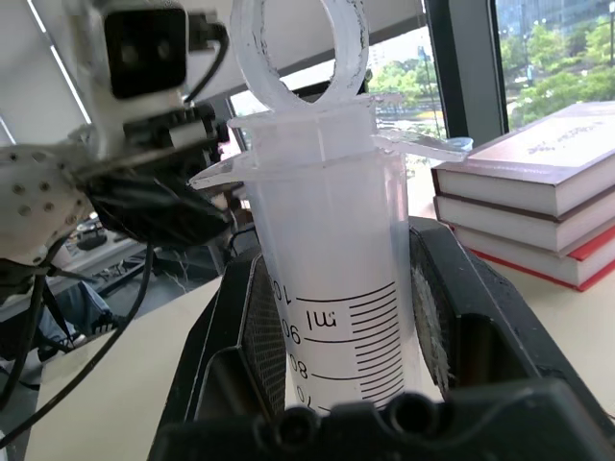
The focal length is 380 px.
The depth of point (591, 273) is 37 cm.
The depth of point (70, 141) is 22 cm.
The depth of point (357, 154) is 7 cm.
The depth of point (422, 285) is 8 cm.
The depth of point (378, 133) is 7 cm.
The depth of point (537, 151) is 40 cm.
